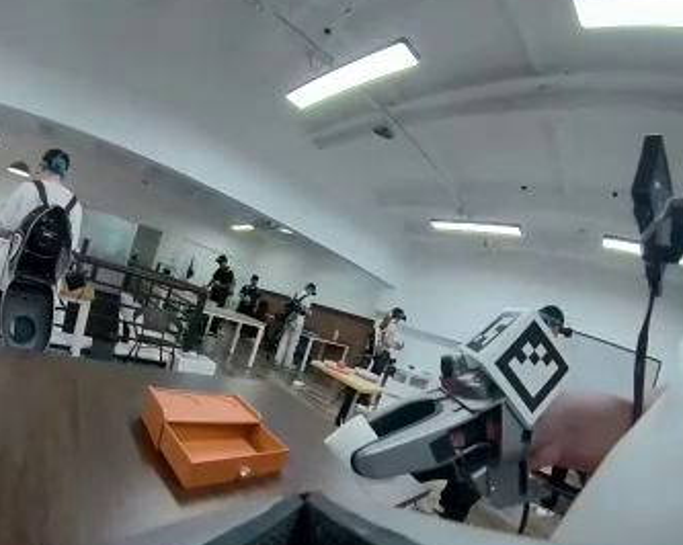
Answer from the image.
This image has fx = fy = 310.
how far behind the box near [214, 437], depth-wise, is the spot at [218, 164]? Report lengths in metres. Number only.
Answer: 2.89
What's the distance from my viewpoint to the spot at [355, 300]? Report lengths in metres. Number only.
Answer: 5.78
Is the spot at [554, 302] more in the foreground than the spot at [355, 464]? Yes or no?
Answer: no
In this picture, how far from the camera is the spot at [325, 205]? Report lengths in metres. Number only.
Answer: 4.73
Check: the spot at [394, 109] nearer than 8 meters to camera? Yes or no?
Answer: yes
